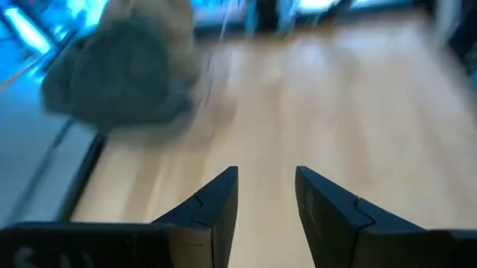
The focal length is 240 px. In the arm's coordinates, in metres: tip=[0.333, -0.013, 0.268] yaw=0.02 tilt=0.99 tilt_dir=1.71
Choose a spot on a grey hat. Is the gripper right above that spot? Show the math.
Grey hat: pixel (119, 74)
Going straight down, the gripper lands at: (285, 267)
Offset right in the picture ≈ -0.238 m
Offset up in the picture ≈ 0.272 m
Picture right, in the arm's axes = (cos(yaw), sin(yaw)) = (cos(0.02), sin(0.02)) = (1.000, 0.020)
Picture up, in the arm's axes = (-sin(yaw), cos(yaw)) = (-0.020, 1.000)
Move = offset right * picture right + offset up * picture up = -0.238 * (1.000, 0.020) + 0.272 * (-0.020, 1.000) = (-0.243, 0.267) m
Target = tip + move = (0.333, -0.013) + (-0.243, 0.267) = (0.090, 0.254) m
Length of the move = sqrt((-0.243)^2 + 0.267^2) = 0.361 m
Lined up (within 0.02 m)? 0.361 >= 0.02, so no
